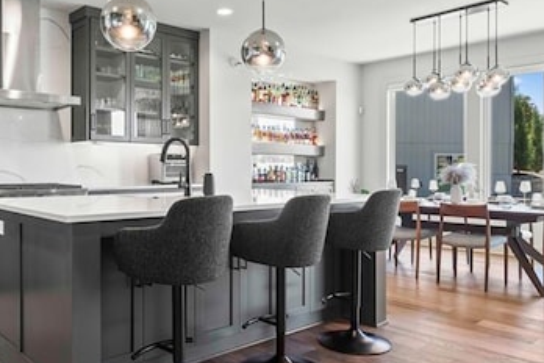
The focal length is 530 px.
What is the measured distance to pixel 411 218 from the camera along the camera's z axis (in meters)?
5.72

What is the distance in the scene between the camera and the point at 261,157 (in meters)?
7.50

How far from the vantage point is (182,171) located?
5.86 meters

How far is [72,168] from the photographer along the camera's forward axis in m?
5.23

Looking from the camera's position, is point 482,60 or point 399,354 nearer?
point 399,354

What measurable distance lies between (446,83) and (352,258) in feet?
9.08

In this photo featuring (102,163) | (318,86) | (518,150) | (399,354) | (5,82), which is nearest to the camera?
(399,354)

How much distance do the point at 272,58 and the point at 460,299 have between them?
2.53 metres

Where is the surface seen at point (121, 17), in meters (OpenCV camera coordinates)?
(-0.81, -0.88, 2.76)

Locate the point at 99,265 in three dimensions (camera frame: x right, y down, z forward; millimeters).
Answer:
(-715, 344, 2153)

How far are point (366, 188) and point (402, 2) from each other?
3634mm

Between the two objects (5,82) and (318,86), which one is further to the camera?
(318,86)

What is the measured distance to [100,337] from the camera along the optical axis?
2291mm

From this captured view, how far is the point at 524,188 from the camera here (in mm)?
5737

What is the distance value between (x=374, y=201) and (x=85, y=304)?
1739mm

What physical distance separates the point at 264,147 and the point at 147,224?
502 cm

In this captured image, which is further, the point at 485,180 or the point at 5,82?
the point at 485,180

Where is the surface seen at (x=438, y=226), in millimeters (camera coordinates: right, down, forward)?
(1577, 420, 5303)

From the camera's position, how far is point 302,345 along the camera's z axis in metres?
3.26

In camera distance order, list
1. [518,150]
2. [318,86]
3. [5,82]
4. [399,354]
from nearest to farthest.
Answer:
[399,354] < [5,82] < [518,150] < [318,86]

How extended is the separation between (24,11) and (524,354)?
4.65 m

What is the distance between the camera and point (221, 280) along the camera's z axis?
2.98 m

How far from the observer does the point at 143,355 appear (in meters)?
2.63
